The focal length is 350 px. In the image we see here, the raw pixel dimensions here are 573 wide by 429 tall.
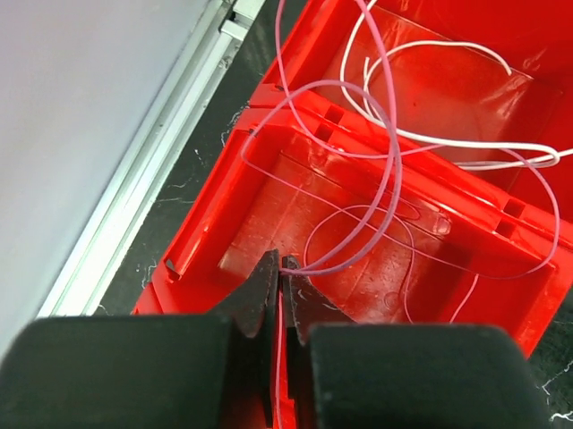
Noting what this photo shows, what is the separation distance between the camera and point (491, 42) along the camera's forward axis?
21.2 centimetres

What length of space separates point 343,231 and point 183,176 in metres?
0.118

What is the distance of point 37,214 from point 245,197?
5.98 inches

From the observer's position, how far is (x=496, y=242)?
6.14 inches

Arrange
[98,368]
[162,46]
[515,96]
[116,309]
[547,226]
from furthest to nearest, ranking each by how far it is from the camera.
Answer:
1. [162,46]
2. [116,309]
3. [515,96]
4. [547,226]
5. [98,368]

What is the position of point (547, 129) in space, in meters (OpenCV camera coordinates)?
(0.161, -0.055, 0.214)

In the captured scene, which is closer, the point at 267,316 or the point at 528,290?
the point at 267,316

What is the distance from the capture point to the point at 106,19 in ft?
0.695

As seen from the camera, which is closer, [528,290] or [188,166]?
[528,290]

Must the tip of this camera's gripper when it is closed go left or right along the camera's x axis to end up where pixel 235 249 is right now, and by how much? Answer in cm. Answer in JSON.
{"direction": "left", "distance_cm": 3.3}

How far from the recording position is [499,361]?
0.032 m

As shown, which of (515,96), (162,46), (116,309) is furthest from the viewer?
(162,46)

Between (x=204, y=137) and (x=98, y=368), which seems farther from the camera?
(x=204, y=137)

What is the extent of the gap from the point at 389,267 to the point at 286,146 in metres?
0.101

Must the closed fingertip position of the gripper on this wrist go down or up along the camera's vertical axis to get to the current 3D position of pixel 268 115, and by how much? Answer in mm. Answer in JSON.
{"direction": "up", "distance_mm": 72}

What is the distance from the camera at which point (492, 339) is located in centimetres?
3.3

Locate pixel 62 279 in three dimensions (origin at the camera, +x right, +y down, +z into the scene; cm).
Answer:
(-18.9, 5.2, 29.0)

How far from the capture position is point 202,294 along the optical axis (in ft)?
0.686

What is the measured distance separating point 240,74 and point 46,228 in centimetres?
18.3

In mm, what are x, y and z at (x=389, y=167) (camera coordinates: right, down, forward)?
(46, -22, 155)

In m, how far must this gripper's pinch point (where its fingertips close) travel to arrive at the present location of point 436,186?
0.075

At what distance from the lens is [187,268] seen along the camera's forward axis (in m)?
0.197

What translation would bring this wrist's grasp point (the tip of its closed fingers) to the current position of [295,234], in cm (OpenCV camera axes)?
(0.7, -0.8, 8.3)

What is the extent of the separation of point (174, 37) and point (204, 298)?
0.206 meters

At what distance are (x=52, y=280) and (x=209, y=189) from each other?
0.187 metres

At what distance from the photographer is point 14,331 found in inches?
11.14

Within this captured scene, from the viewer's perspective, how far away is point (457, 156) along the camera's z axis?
0.737ft
